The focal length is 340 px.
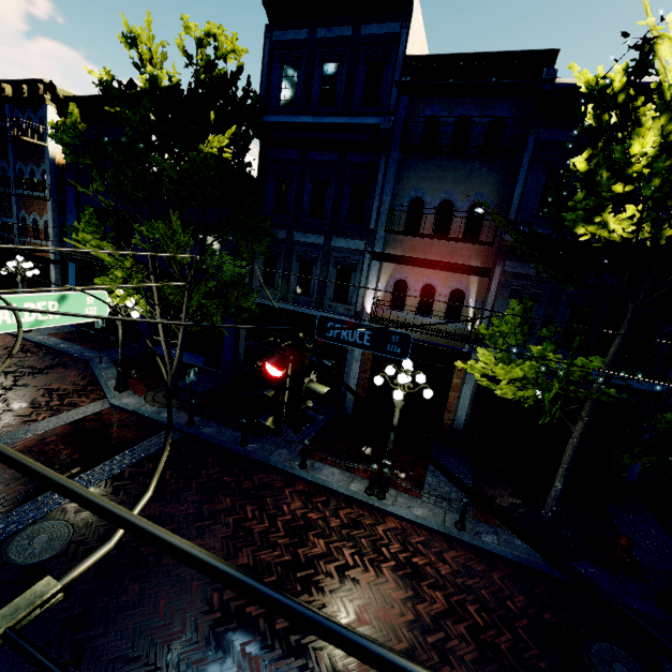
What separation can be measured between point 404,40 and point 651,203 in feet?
30.6

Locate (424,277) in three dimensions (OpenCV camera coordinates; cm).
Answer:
(313, -207, 1204)

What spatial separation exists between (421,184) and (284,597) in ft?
41.6

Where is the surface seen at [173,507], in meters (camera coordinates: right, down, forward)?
(-3.72, 3.92, 7.83)

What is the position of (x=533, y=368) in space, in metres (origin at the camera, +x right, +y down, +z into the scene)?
(3.77, 0.61, 6.57)

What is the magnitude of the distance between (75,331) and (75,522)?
14282 mm

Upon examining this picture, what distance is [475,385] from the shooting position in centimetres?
1170

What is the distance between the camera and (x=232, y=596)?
611cm

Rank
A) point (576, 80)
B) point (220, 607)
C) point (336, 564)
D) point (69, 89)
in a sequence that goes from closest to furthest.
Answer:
point (220, 607) < point (336, 564) < point (576, 80) < point (69, 89)

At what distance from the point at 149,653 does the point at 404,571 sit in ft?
15.3

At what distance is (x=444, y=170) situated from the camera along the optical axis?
1124cm

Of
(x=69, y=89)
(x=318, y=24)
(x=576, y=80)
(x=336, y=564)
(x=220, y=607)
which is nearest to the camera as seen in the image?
(x=220, y=607)

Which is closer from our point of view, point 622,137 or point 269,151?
point 622,137

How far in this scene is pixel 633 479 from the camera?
34.3 feet

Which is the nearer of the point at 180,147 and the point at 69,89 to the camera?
the point at 180,147

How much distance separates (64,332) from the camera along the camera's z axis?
17539 mm

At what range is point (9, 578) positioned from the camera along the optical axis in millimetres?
5833

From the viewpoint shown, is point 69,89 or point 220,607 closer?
point 220,607

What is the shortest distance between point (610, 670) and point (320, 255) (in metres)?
12.6

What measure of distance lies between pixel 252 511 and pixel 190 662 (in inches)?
121

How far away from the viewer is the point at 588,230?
6109 mm

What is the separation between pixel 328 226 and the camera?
13.0m

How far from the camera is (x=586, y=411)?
784 centimetres
